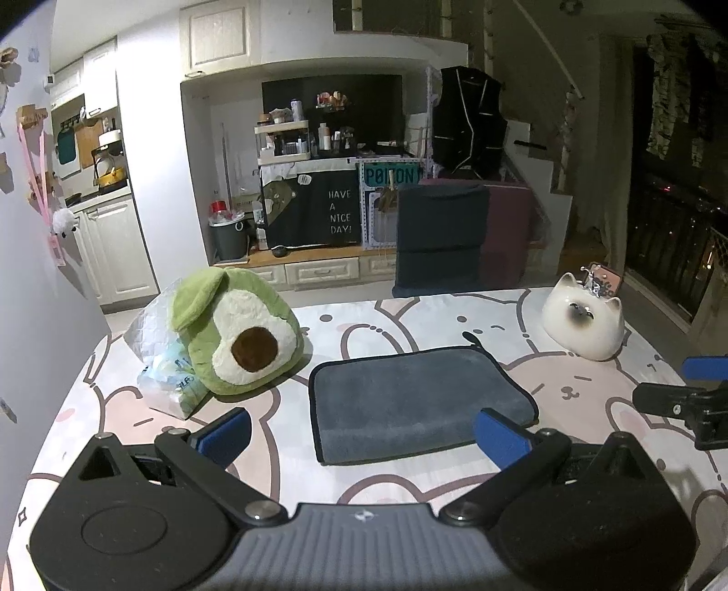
Prompt: Tell me the distance from the viewpoint to the surface at x=475, y=460. Measure in m. No need to be exact. Answer in a sentence.
Response: From the viewpoint of this photo, the surface at x=475, y=460 is 0.38 meters away.

Prompt: Tell me the distance from the viewpoint to the surface at x=364, y=470. Measure in m. No need to be exact. Answer in a sentence.
Response: From the viewpoint of this photo, the surface at x=364, y=470 is 0.38 meters away.

Prompt: Tell me the distance from the viewpoint to the surface at x=554, y=222. Measure in m. No need to be exact. Answer in a sentence.
Response: From the viewpoint of this photo, the surface at x=554, y=222 is 2.16 meters away.

